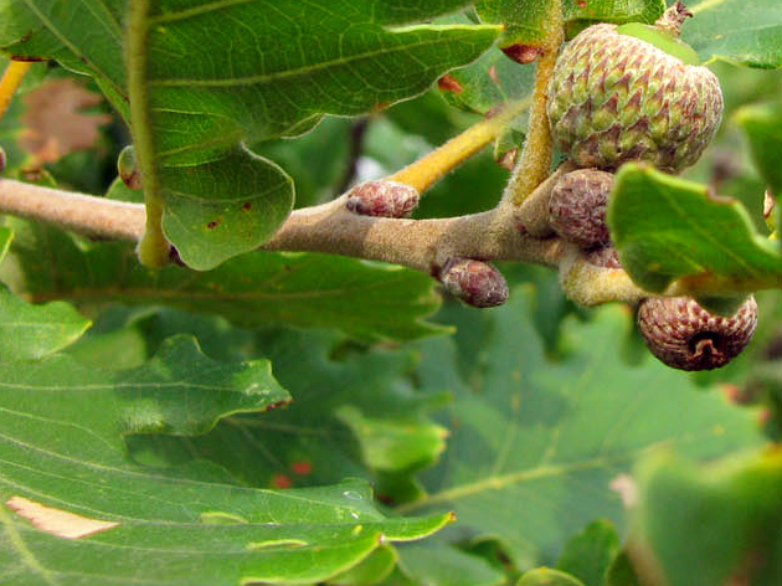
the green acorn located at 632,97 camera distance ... 127 mm.
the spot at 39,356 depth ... 129 mm.
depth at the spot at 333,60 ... 116 mm.
